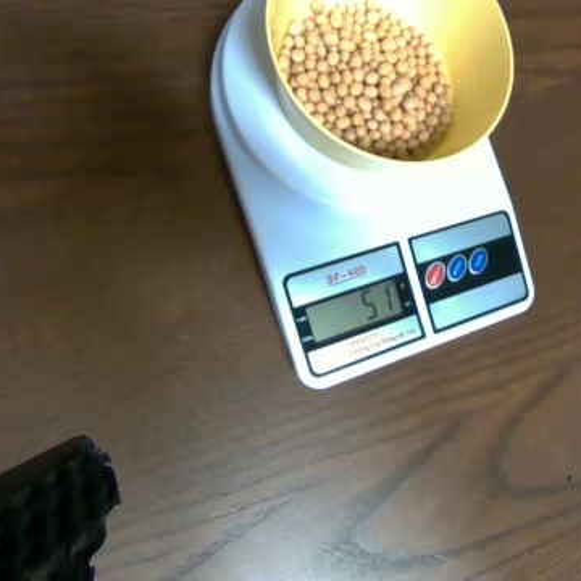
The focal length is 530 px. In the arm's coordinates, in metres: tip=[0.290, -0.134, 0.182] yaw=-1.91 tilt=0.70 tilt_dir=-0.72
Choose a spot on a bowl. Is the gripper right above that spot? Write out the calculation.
Bowl: at (389, 73)
Going straight down, the gripper lands at: (250, 419)
Gap right in the picture: about 0.055 m
Gap up in the picture: about 0.175 m
Picture right, in the arm's axes = (cos(yaw), sin(yaw)) = (cos(-1.91), sin(-1.91)) = (-0.333, -0.943)
Picture up, in the arm's axes = (-sin(yaw), cos(yaw)) = (0.943, -0.333)
Move = gap right * picture right + gap up * picture up = 0.055 * (-0.333, -0.943) + 0.175 * (0.943, -0.333) = (0.147, -0.110) m
New position = tip + move = (0.290, -0.134) + (0.147, -0.110) = (0.437, -0.244) m
Distance to move = sqrt(0.147^2 + (-0.110)^2) = 0.184 m
Lined up (within 0.02 m)? 0.184 >= 0.02, so no
